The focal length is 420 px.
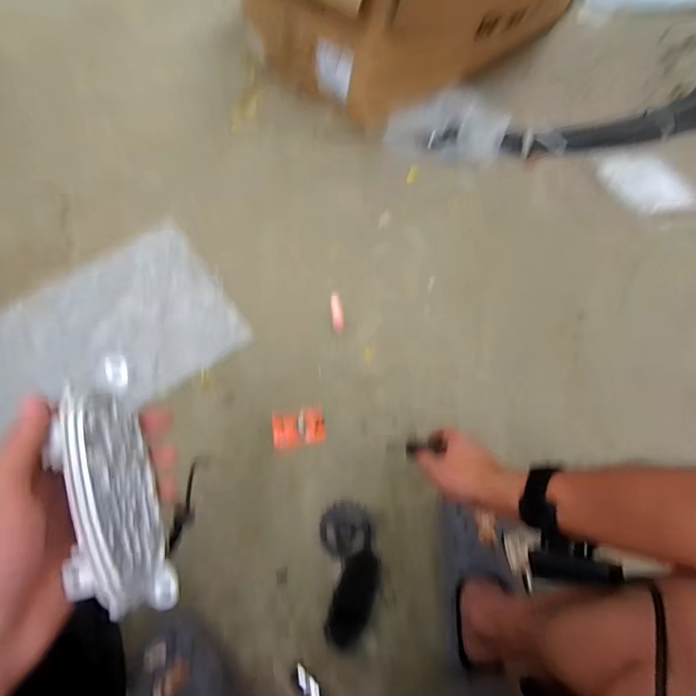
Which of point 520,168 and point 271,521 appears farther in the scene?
point 520,168

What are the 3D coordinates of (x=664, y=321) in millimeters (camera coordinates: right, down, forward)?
(599, -51, 801)

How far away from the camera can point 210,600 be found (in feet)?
1.967

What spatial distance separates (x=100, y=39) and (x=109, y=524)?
1.569 meters

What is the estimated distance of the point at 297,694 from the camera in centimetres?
56.3

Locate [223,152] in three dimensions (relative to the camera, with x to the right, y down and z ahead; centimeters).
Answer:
(-30.7, -48.3, 104.4)

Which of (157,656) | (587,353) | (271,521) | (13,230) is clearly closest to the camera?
(157,656)

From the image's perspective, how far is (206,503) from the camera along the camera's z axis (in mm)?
650

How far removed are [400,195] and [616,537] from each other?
2.685ft

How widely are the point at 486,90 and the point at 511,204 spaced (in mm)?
328

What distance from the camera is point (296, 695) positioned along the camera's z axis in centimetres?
56.5

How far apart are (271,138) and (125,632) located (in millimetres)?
1026

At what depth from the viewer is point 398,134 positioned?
3.370ft

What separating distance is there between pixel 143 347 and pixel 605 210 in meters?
0.987

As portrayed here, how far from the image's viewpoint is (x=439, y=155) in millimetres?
998

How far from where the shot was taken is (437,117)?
103.1cm

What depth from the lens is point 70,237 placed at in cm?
96.2

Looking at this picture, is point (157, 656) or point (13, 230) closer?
point (157, 656)

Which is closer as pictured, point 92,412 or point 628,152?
point 92,412

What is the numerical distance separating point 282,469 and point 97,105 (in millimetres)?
1128

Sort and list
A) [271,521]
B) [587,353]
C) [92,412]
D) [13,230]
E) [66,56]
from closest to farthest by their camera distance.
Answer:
[92,412]
[271,521]
[587,353]
[13,230]
[66,56]

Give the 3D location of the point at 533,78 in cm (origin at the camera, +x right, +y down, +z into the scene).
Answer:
(46.6, -67.5, 106.1)

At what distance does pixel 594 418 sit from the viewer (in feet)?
2.438
